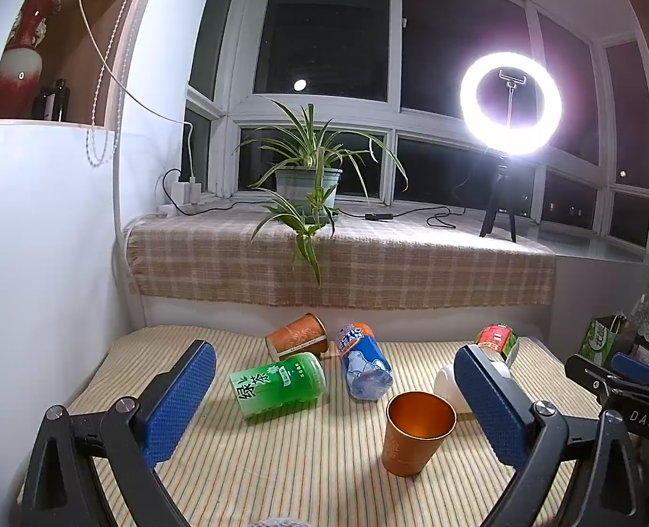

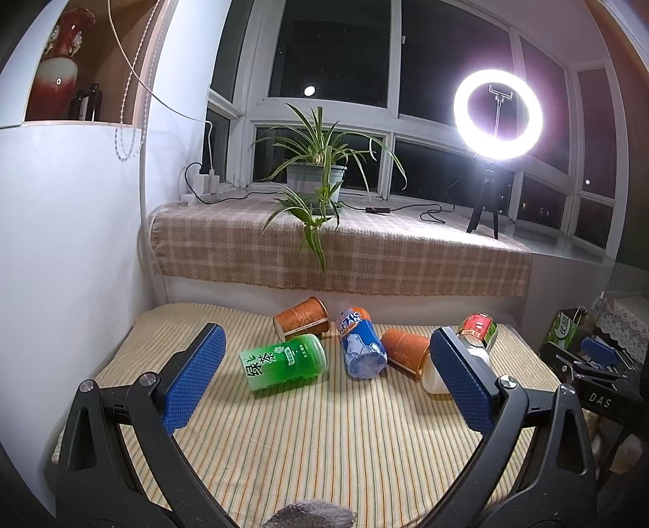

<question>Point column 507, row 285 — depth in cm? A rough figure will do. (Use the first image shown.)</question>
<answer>Its depth is about 52 cm.</answer>
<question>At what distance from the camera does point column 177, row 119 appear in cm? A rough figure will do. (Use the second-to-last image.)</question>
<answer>Approximately 60 cm.</answer>
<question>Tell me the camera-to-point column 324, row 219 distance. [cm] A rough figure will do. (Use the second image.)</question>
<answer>The camera is 41 cm from point column 324, row 219.</answer>
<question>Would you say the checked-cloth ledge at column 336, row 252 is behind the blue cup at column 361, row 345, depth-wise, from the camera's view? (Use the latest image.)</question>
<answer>Yes.</answer>
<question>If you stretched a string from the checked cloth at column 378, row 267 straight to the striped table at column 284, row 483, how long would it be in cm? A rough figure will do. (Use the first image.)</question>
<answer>36 cm</answer>
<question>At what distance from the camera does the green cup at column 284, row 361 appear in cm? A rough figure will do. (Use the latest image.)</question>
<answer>31 cm, roughly.</answer>
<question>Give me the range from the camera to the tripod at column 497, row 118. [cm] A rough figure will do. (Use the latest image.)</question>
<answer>I'd say 42 cm.</answer>
